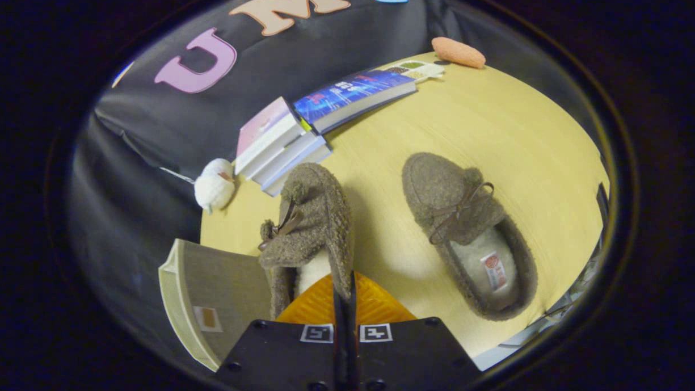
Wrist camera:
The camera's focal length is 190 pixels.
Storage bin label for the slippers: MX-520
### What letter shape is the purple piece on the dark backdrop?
A letter U

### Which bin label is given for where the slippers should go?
The slippers should go in the bin labelled MX-520.

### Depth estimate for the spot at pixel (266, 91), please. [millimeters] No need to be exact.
546 mm

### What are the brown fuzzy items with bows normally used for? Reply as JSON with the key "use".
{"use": "wearing on the feet"}

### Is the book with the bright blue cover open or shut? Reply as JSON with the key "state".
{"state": "shut"}

